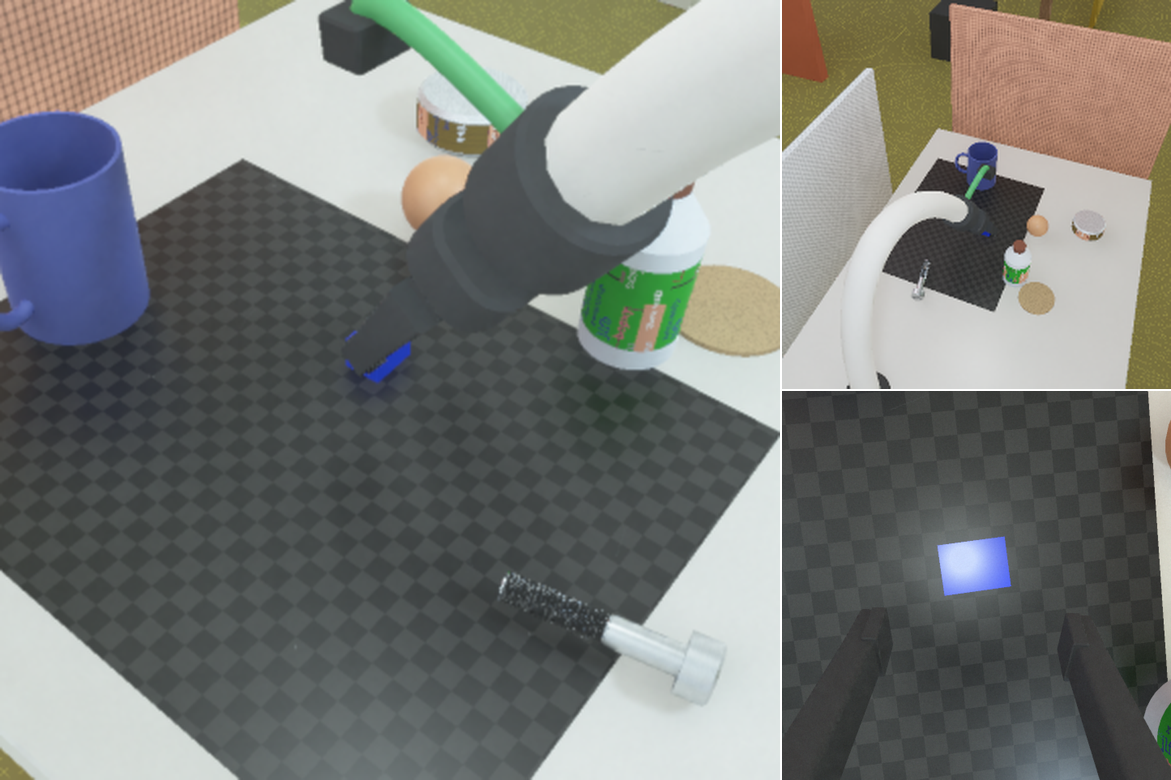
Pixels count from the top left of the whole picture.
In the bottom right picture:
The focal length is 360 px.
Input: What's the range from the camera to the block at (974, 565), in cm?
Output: About 17.4 cm
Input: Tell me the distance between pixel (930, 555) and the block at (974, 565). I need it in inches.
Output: About 1.2 in
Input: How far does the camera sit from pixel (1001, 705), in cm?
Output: About 20.2 cm
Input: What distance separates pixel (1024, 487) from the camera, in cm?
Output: About 19.3 cm
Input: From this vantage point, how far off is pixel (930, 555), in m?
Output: About 0.194 m
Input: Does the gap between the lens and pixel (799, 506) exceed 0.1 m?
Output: Yes
